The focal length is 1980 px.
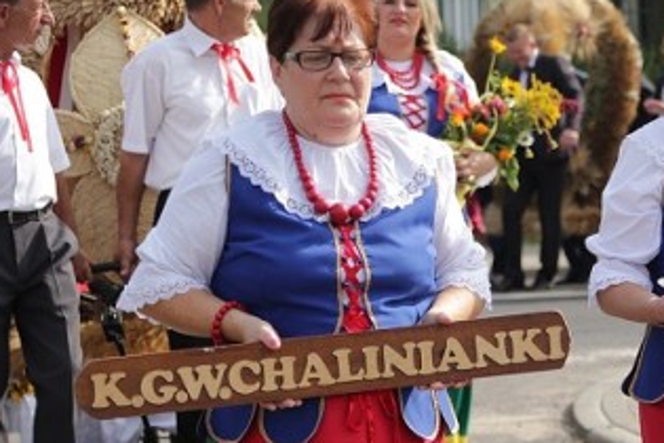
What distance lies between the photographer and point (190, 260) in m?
4.47

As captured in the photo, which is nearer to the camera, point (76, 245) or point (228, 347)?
point (228, 347)

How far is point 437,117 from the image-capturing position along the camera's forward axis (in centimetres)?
842

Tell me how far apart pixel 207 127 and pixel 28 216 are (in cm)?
82

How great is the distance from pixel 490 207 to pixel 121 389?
1621 centimetres

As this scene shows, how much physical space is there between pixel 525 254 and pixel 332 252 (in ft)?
51.7

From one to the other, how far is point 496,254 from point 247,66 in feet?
32.0

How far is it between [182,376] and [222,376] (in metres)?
0.08

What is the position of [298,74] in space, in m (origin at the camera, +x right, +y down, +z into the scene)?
(-0.08, -0.33, 4.50)

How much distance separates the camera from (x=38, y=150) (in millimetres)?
7470

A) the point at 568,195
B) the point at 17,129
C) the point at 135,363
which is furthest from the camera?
the point at 568,195

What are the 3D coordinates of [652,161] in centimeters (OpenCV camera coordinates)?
(78, -15, 482)

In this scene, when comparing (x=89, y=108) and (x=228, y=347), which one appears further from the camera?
(x=89, y=108)

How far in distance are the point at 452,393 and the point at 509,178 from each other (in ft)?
3.98

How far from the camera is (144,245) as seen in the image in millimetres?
4526

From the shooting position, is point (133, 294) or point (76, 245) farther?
point (76, 245)

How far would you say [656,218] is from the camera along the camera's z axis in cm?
483

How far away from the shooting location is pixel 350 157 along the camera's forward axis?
456cm

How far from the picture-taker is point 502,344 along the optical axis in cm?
428

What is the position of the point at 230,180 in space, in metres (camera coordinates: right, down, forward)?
(-0.23, -0.09, 4.48)

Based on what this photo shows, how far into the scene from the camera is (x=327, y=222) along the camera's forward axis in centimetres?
441

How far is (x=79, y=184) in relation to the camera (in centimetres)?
852

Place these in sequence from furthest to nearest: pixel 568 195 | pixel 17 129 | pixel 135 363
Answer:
1. pixel 568 195
2. pixel 17 129
3. pixel 135 363
